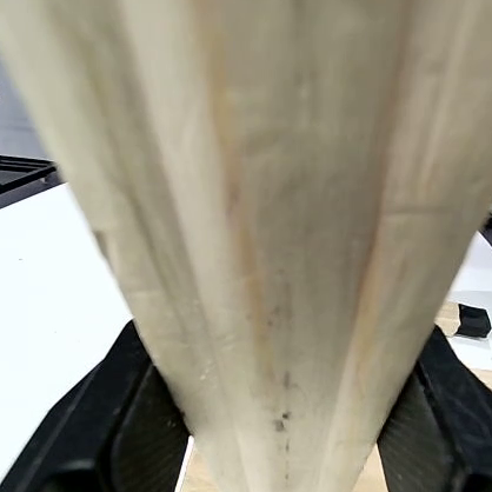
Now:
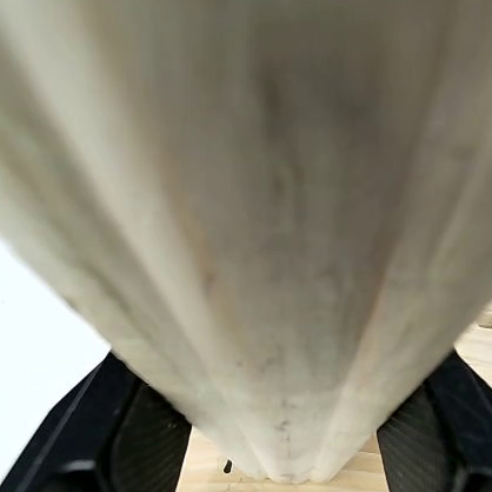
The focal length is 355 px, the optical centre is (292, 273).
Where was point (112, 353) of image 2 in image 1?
on the gripper
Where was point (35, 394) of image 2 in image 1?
hidden
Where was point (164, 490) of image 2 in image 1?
on the gripper
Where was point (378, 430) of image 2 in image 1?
on the gripper
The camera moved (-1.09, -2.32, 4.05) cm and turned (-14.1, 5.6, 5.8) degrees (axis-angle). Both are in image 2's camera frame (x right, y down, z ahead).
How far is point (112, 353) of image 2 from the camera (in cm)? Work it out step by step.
Match in image 1: it moves with the camera, so can't triangulate
Depth by eye ≈ 6.6 cm
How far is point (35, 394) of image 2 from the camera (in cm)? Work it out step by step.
Match in image 1: hidden, so can't triangulate
Depth by eye ≈ 20.3 cm
